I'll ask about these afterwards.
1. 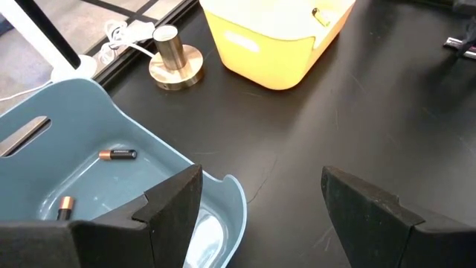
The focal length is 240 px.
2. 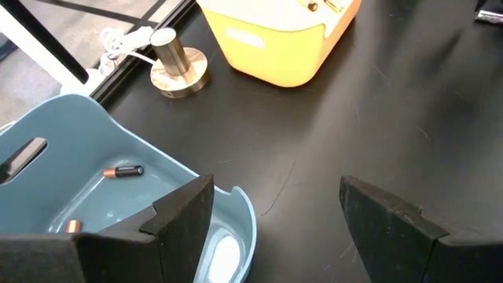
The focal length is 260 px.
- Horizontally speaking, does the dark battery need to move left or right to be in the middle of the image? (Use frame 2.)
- right
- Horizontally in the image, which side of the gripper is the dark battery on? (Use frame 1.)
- left
